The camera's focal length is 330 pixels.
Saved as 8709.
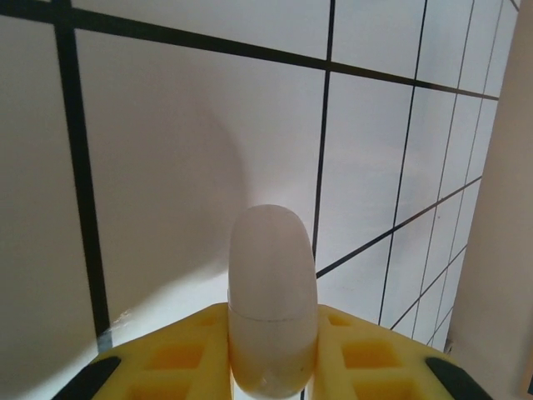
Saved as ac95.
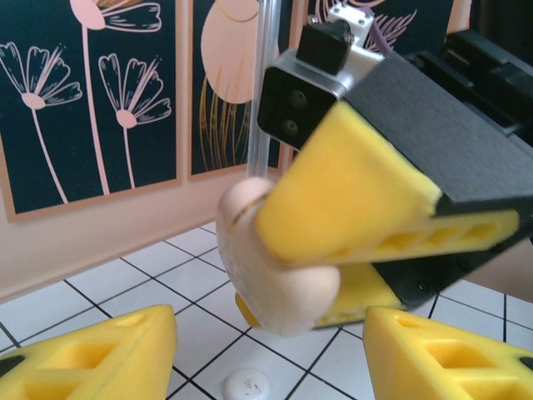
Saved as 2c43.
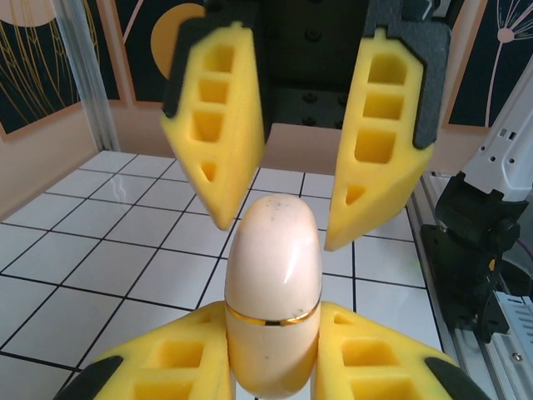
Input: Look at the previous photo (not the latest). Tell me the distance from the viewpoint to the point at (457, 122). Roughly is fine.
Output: 83mm
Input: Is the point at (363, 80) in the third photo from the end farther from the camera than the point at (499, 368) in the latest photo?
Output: no
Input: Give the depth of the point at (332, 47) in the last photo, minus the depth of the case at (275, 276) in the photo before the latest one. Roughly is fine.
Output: 40mm
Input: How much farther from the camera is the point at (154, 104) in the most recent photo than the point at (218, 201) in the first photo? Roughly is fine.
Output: 674mm
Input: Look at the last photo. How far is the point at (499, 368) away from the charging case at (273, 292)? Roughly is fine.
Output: 425mm
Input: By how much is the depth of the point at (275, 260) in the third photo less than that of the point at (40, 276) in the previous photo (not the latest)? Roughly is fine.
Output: 477mm
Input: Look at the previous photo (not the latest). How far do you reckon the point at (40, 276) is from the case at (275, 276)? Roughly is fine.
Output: 601mm
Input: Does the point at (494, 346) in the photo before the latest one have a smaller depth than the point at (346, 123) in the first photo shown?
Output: yes
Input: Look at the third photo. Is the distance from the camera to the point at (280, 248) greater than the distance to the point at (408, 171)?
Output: no
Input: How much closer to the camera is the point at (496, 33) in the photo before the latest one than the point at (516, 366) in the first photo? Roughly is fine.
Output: 367mm
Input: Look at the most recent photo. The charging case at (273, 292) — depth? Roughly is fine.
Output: 66mm
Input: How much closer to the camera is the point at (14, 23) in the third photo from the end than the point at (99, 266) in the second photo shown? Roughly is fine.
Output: 515mm
